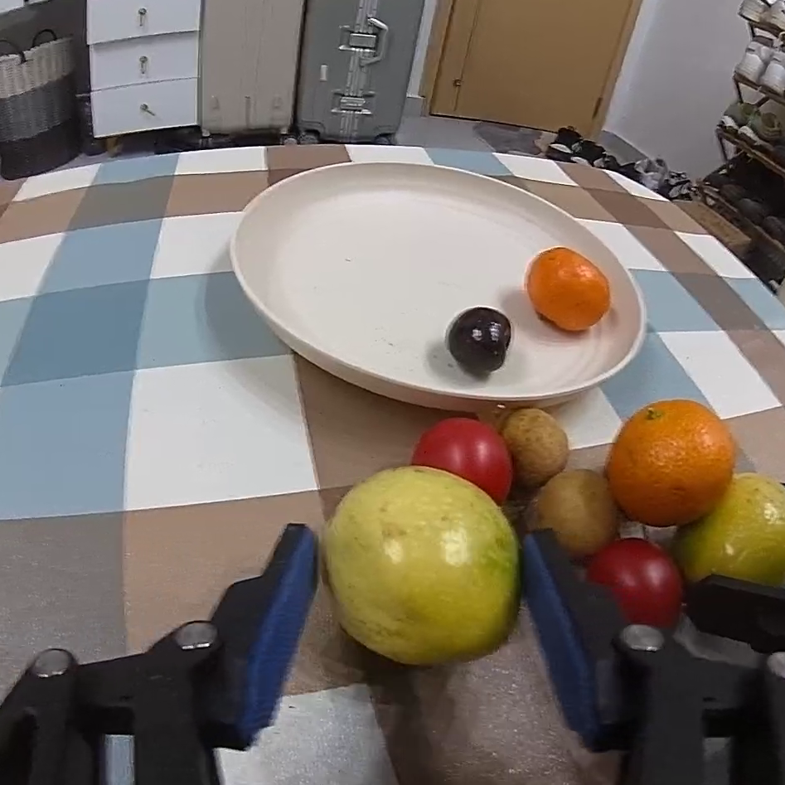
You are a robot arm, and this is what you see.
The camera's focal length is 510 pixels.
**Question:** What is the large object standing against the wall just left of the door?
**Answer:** It's a grey hard-shell suitcase.

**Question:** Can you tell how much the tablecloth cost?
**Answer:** No, I can't tell its price from the photo.

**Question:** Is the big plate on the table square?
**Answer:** No, it's round.

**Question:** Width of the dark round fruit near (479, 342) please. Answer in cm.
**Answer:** Approximately 3.0 cm.

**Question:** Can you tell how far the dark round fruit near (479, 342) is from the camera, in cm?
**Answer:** Approximately 23.3 cm.

